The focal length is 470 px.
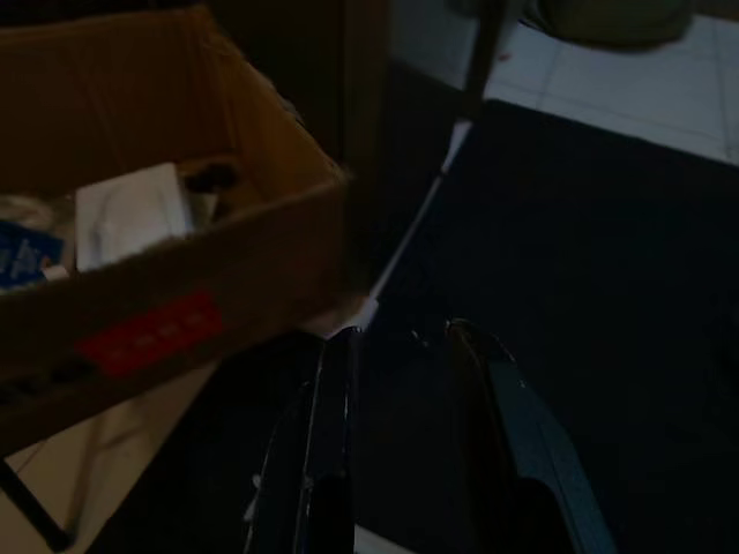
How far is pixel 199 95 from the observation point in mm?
527

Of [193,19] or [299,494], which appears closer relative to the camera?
[299,494]

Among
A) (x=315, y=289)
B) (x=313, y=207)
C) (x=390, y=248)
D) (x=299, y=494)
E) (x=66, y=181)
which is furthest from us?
(x=390, y=248)

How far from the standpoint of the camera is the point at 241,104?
19.01 inches

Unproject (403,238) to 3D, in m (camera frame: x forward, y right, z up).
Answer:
(1.045, 0.072, 0.074)

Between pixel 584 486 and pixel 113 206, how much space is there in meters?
0.512

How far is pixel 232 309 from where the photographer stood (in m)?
0.346

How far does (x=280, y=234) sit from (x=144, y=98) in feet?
1.003

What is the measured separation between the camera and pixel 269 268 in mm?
331

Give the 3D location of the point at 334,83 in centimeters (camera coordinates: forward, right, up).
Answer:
(57.0, -4.4, 22.6)

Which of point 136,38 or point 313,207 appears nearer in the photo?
point 313,207

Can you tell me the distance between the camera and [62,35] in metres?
0.430

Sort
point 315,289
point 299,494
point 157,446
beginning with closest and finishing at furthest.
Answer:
1. point 299,494
2. point 315,289
3. point 157,446

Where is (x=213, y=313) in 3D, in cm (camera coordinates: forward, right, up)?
(33.6, -11.1, -2.9)

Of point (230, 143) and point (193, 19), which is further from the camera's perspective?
point (230, 143)

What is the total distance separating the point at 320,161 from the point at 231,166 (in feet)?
0.900

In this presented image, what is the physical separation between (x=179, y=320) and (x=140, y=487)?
54.7cm

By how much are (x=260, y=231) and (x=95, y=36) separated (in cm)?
30.6

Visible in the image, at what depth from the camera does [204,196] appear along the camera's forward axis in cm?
51.8

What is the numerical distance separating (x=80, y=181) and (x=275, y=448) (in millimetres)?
565

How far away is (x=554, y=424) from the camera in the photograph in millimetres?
75

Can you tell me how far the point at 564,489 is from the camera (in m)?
0.063

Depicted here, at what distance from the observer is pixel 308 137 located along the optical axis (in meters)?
0.363
